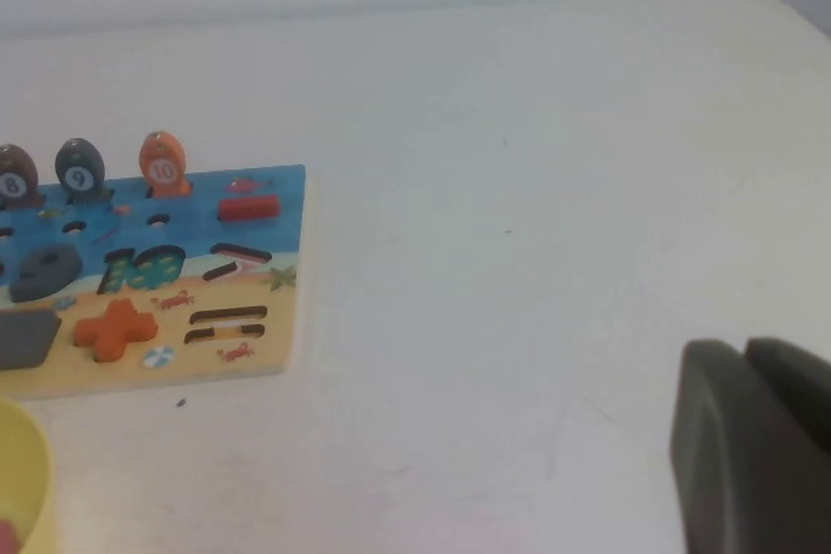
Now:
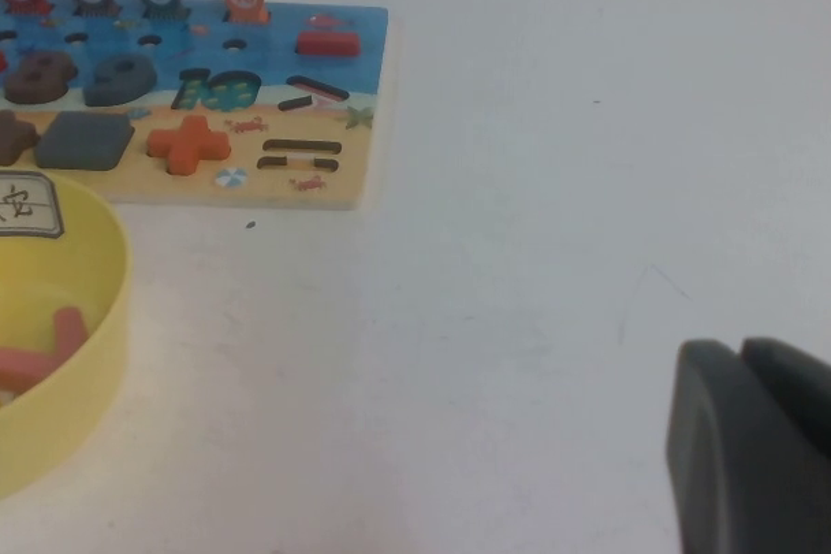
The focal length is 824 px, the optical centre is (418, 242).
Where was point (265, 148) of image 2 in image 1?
[192, 321]
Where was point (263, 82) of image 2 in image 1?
[187, 254]
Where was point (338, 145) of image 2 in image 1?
[263, 309]
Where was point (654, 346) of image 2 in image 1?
[584, 476]
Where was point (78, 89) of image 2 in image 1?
[4, 287]
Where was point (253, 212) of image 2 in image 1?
[183, 390]
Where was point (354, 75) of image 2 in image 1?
[276, 235]
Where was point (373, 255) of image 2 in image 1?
[305, 418]
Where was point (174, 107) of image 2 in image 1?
[100, 292]
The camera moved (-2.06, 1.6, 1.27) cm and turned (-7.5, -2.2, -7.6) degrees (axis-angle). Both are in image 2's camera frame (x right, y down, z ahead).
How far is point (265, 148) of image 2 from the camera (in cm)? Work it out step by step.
Match in image 1: (192, 321)
Lens distortion: small
Corrected for the turn = (192, 321) rotated by (7.5, 2.2, 7.6) degrees = (225, 185)
Disparity in x = 225 − 265 = -40 px
Pixels from centre = 225 − 418 = -193 px
Depth = (focal length × move right − pixels from centre × move ahead) ÷ disparity = (824 × (-2.06) − (-193) × 1.27) ÷ (-40) = (-1697.44 − (-245.11)) ÷ (-40) = -1452.33 ÷ (-40) = 36.3 cm
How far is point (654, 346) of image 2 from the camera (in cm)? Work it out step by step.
Match in image 1: (584, 476)
Lens distortion: small
Corrected for the turn = (584, 476) rotated by (7.5, 2.2, 7.6) degrees = (587, 386)
Disparity in x = 587 − 654 = -67 px
Pixels from centre = 587 − 418 = 169 px
Depth = (focal length × move right − pixels from centre × move ahead) ÷ disparity = (824 × (-2.06) − 169 × 1.27) ÷ (-67) = (-1697.44 − 214.63) ÷ (-67) = -1912.07 ÷ (-67) = 28.5 cm
